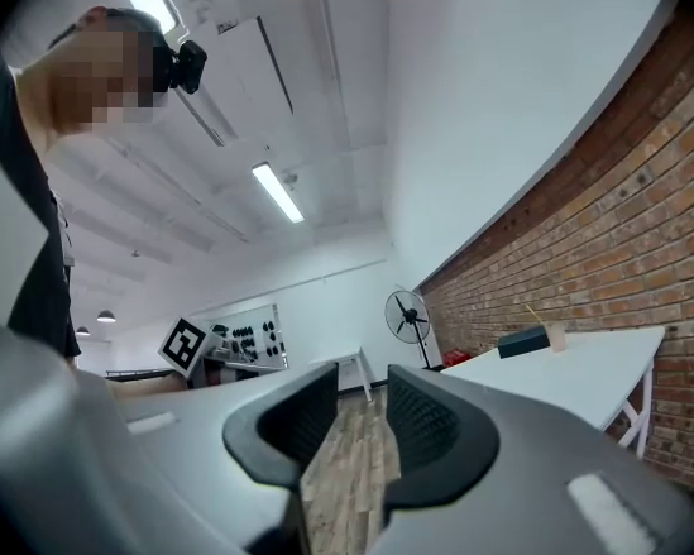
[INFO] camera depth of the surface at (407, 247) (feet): 8.6
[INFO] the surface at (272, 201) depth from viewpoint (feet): 10.0
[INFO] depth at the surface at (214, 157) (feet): 6.4
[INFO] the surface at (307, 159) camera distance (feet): 7.4
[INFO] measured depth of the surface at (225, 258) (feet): 13.3
